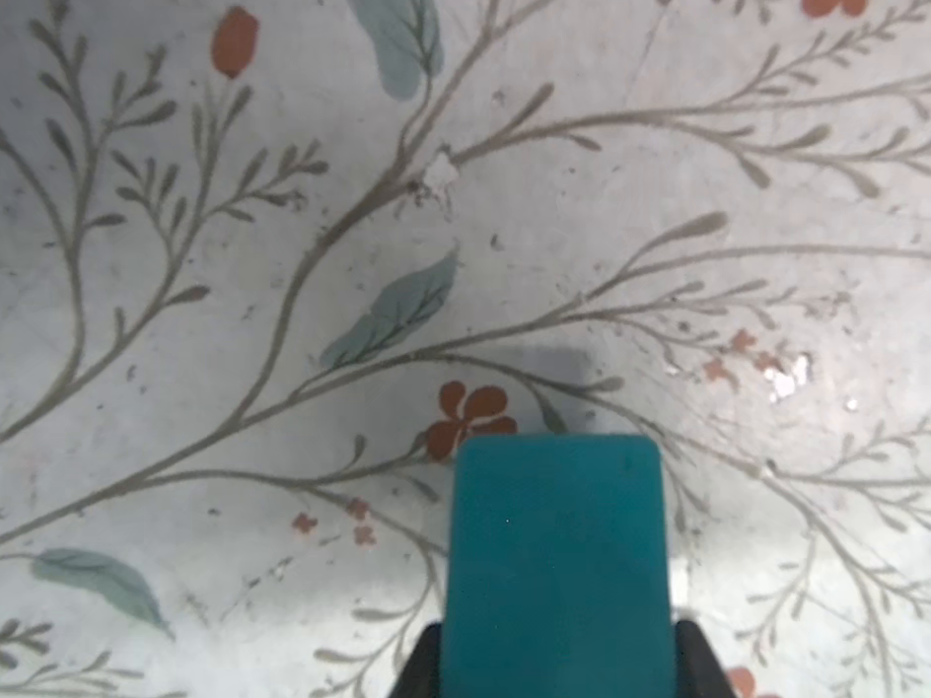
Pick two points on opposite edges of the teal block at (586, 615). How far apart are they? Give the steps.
Real size ≈ 2.9 cm
Edge pixels: (444, 619), (670, 613)
Size in pixels = √((670 − 444)² + (619 − 613)²) = 226 px
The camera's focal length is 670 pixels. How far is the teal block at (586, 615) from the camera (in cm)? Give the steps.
Depth = focal length × real size ÷ size in pixels = 670 × 2.9 ÷ 226 = 8.6 cm
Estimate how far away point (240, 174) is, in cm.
10.4
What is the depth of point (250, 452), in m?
0.114
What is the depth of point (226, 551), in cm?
11.8
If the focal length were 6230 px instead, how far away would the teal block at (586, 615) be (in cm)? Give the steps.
Depth = focal length × real size ÷ size in pixels = 6230 × 2.9 ÷ 226 = 79.9 cm
